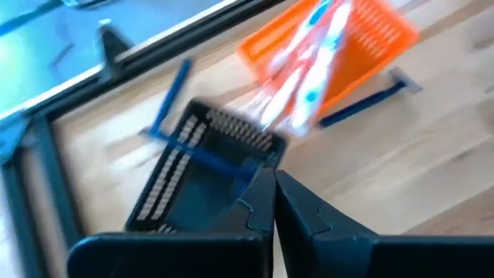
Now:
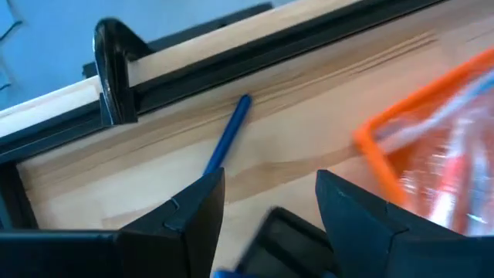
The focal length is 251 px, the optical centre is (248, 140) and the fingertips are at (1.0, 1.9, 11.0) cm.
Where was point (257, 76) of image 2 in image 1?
[197, 48]
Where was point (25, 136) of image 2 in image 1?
[55, 99]
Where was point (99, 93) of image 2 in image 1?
[100, 67]
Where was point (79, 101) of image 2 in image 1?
[88, 75]
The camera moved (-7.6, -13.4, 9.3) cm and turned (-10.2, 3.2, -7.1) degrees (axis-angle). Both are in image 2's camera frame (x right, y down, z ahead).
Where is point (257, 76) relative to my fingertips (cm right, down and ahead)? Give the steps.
In image 1: (197, 48)
Lens distortion: small
Without the rotation = (197, 48) rotated by (10.2, -3.2, 7.1) degrees = (193, -16)
Shift in y = -16 - 76 = -92 px
Pixels from centre = -16 - 140 = -156 px
Depth = (focal length × move down - pixels from centre × move ahead) / shift = (251 × (-13.4) - (-156) × 9.3) / (-92) = (-3363.4 - (-1450.8)) / (-92) = -1912.6 / (-92) = 20.8 cm
Right of the camera = (x - centre x) × depth / focal length = (257 - 248) × 20.8 / 251 = 0.7 cm
Down from the camera = (y - centre y) × depth / focal length = (76 - 140) × 20.8 / 251 = -5.3 cm
Offset = (right, down, depth) - fingertips = (0.7, -5.3, 20.8) - (1.0, 1.9, 11.0) = (-0.3, -7.2, 9.8) cm
Would the fingertips close on that exact spot? no
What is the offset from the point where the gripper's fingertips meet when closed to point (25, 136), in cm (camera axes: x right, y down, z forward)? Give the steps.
In image 1: (55, 99)
Lens distortion: small
Without the rotation = (55, 99) rotated by (10.2, -3.2, 7.1) degrees = (30, 20)
Shift in y = 20 - 136 = -116 px
Pixels from centre = 20 - 140 = -120 px
Depth = (focal length × move down - pixels from centre × move ahead) / shift = (251 × (-13.4) - (-120) × 9.3) / (-116) = (-3363.4 - (-1116)) / (-116) = -2247.4 / (-116) = 19.4 cm
Right of the camera ≈ -17.6 cm
Down from the camera ≈ -0.4 cm
Offset = (right, down, depth) - fingertips = (-17.6, -0.4, 19.4) - (1.0, 1.9, 11.0) = (-18.6, -2.3, 8.4) cm
Would the fingertips close on that exact spot? no
